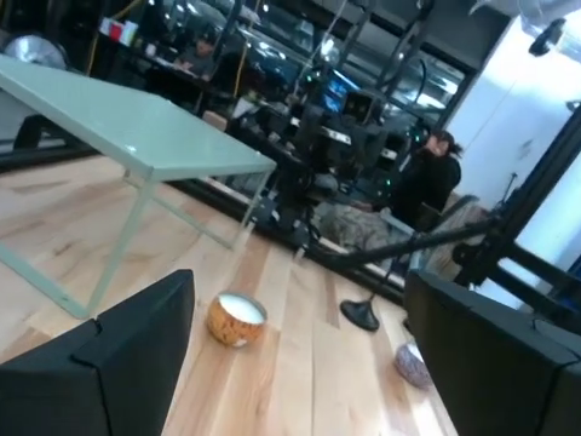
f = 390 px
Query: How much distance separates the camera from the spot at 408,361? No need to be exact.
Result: About 543 mm.
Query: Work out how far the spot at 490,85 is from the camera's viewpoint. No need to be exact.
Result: It's about 3924 mm away.
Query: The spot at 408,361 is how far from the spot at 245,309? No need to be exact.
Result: Somewhere around 260 mm.
